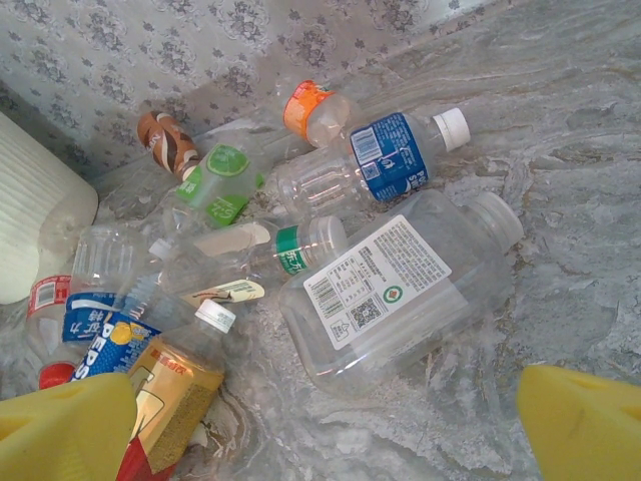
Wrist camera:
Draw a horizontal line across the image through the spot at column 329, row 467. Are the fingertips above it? yes
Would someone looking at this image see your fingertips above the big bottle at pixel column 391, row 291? no
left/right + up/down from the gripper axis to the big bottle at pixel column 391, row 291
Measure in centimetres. right: 4.2 centimetres and down: 6.0 centimetres
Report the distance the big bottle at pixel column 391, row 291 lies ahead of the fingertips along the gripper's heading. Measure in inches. 5.4 inches
